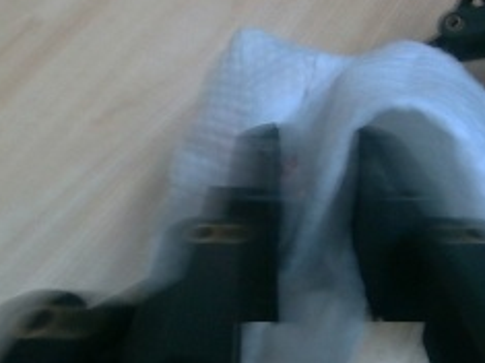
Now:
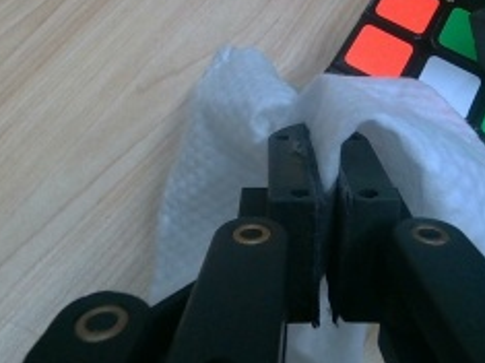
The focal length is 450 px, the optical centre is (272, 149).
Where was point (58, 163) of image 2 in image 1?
[15, 194]
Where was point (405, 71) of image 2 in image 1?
moved
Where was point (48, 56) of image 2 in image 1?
[6, 90]
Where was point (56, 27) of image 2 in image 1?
[15, 61]
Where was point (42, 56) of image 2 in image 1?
[0, 90]
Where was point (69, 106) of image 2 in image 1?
[26, 138]
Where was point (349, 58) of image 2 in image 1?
moved
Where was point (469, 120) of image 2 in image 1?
moved
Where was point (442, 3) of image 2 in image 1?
moved
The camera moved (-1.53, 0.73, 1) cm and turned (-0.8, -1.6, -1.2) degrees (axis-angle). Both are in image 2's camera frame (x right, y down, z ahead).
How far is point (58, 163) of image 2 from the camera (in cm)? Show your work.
Same point in image 1: (15, 194)
Lens distortion: small
Corrected for the turn = (15, 194) rotated by (0.8, 1.6, 1.2) degrees = (31, 182)
Parallax in x = 31 − 58 = -27 px
Pixels from centre = 31 − 272 = -241 px
Depth = (focal length × move right − pixels from centre × move ahead) / parallax = (450 × (-1.53) − (-241) × 1) / (-27) = (-688.5 − (-241)) / (-27) = -447.5 / (-27) = 16.6 cm
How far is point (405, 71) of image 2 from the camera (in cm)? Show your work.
Same point in image 1: it moved, so can't triangulate
Estimated depth ≈ 11.3 cm
